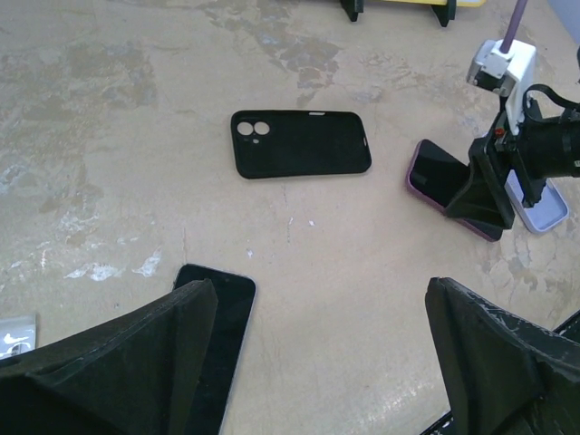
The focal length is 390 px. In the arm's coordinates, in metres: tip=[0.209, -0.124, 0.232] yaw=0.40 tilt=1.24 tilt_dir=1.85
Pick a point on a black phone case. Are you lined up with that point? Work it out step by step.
Black phone case: at (314, 144)
Spot straight below the gripper: (248, 338)
Gap right in the picture ≈ 0.050 m
Gap up in the picture ≈ 0.208 m
Picture right, in the arm's axes = (cos(yaw), sin(yaw)) = (cos(0.40), sin(0.40)) = (0.921, 0.389)
Picture up, in the arm's axes = (-sin(yaw), cos(yaw)) = (-0.389, 0.921)
Move = gap right · picture right + gap up · picture up = 0.050 · (0.921, 0.389) + 0.208 · (-0.389, 0.921) = (-0.035, 0.211) m
New position = tip + move = (0.209, -0.124) + (-0.035, 0.211) = (0.174, 0.087) m
Distance to move = √((-0.035)² + 0.211²) = 0.214 m
Lined up (within 0.02 m)? 0.214 ≥ 0.02, so no
